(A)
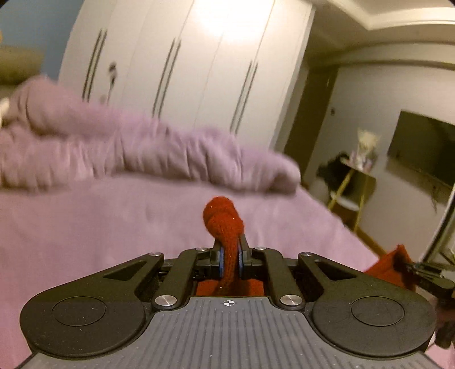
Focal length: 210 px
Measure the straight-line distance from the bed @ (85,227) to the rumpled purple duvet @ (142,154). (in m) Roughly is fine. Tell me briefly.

approx 0.4 m

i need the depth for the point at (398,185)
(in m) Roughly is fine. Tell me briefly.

1.7 m or so.

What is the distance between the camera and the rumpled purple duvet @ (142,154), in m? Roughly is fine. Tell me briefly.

That's 0.8 m.

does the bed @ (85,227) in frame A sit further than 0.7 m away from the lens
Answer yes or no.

No.

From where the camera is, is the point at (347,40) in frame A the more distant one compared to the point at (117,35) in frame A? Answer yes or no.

Yes.

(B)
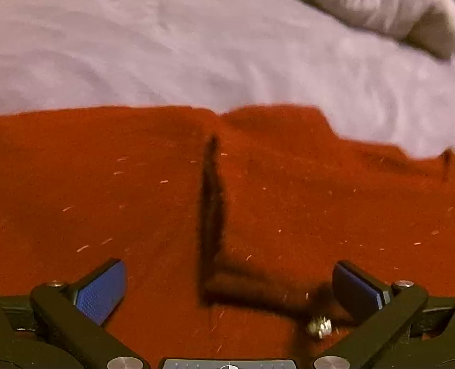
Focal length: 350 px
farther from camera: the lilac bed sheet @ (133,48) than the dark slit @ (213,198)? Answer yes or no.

Yes.

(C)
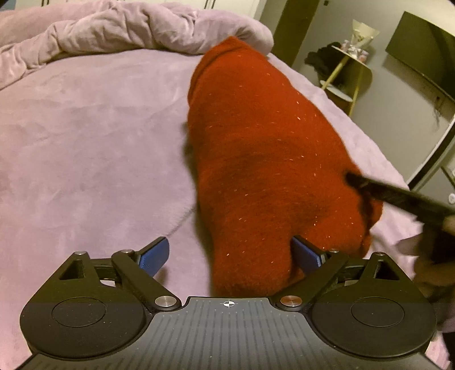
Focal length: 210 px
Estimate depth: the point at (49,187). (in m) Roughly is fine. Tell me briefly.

Approximately 0.2 m.

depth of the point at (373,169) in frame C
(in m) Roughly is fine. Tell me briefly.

Its depth is about 0.4 m.

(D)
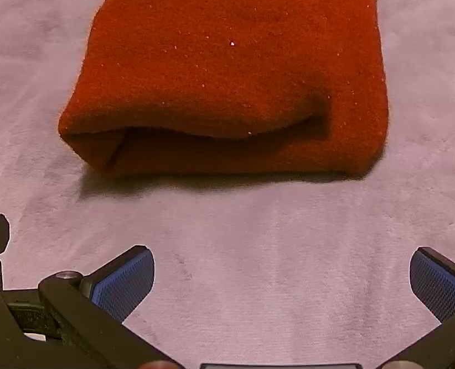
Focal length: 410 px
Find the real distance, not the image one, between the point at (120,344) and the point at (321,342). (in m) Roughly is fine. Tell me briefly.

That's roughly 0.2 m.

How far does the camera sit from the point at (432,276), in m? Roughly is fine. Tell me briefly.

Roughly 0.1 m from the viewpoint.

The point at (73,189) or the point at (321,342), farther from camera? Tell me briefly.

It would be the point at (73,189).

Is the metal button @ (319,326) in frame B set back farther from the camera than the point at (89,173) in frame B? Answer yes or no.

No.

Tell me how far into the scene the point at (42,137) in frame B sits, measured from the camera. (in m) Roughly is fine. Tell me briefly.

It's 0.2 m away.

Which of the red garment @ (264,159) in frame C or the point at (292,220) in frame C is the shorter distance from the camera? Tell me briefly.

The point at (292,220) in frame C.

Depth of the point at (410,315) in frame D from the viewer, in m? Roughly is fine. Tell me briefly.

0.2 m from the camera.

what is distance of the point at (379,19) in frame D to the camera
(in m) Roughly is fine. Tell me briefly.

Roughly 0.4 m.

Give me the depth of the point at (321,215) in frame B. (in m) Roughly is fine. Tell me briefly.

The depth is 0.2 m.

